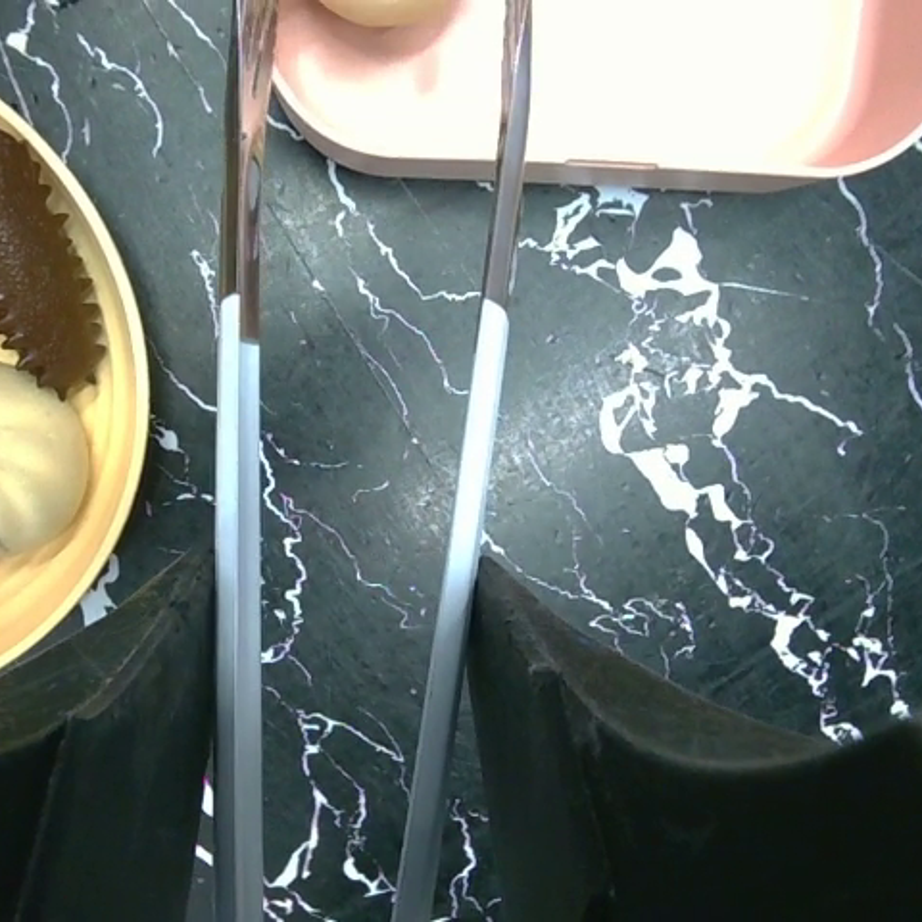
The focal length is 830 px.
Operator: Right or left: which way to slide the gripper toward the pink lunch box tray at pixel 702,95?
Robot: For the pink lunch box tray, it's right.
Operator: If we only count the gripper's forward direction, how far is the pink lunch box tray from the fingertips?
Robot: Looks like 168 millimetres.
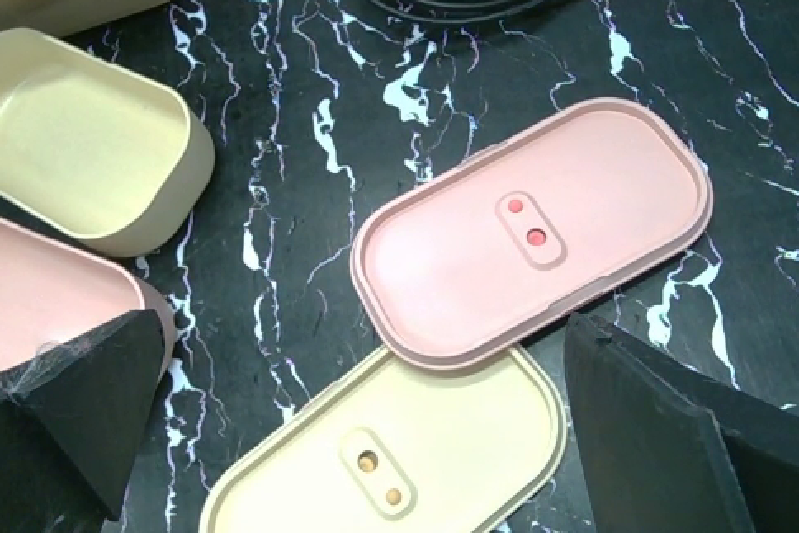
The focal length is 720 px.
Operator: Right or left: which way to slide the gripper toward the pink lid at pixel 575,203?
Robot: For the pink lid at pixel 575,203, it's right.
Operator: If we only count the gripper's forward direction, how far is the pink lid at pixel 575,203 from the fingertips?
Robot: Looks like 174 millimetres.
